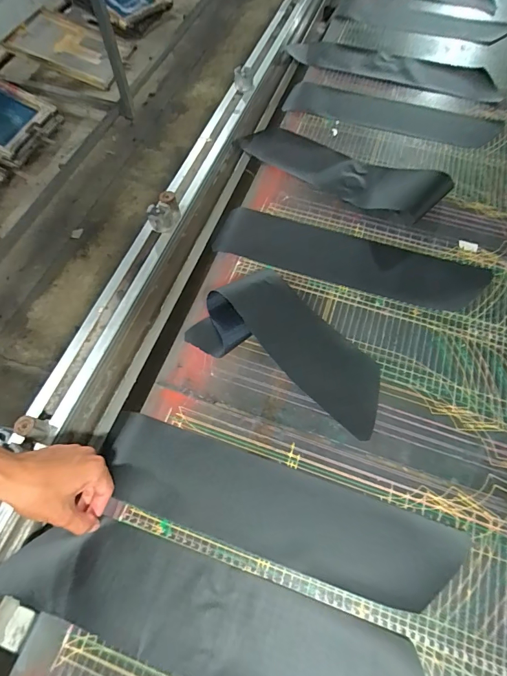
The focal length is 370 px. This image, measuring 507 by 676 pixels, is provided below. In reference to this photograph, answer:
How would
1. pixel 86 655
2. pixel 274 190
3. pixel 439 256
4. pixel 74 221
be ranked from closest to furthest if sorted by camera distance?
pixel 86 655 → pixel 439 256 → pixel 274 190 → pixel 74 221

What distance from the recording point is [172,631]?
1.260ft

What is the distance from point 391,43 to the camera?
30.91 inches

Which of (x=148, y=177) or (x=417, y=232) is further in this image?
(x=148, y=177)

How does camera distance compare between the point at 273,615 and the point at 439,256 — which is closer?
the point at 273,615

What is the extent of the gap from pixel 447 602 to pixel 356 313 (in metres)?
0.36

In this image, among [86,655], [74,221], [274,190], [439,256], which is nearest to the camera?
[86,655]

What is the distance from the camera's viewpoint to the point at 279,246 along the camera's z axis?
0.59 meters

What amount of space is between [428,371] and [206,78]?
176.6cm

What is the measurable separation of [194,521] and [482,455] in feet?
1.20

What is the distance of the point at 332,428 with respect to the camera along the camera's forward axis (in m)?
0.48

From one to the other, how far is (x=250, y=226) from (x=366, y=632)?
0.56 meters

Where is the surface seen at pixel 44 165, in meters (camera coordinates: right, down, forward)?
(-0.934, -0.773, 1.642)

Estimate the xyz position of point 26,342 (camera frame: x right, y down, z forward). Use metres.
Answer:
(-0.833, 0.015, 1.351)

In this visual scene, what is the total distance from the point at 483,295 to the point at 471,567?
0.37 metres

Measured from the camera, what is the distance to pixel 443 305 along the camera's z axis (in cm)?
55.1

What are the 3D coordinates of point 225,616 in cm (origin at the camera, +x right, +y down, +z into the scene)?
(-3.0, 29.9, 39.5)

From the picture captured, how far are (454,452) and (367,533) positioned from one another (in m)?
0.15

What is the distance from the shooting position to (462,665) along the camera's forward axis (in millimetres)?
377

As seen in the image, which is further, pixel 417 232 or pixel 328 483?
pixel 417 232

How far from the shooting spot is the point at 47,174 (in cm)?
162.3

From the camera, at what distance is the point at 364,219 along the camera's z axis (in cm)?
60.7

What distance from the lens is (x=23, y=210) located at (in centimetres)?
160.8
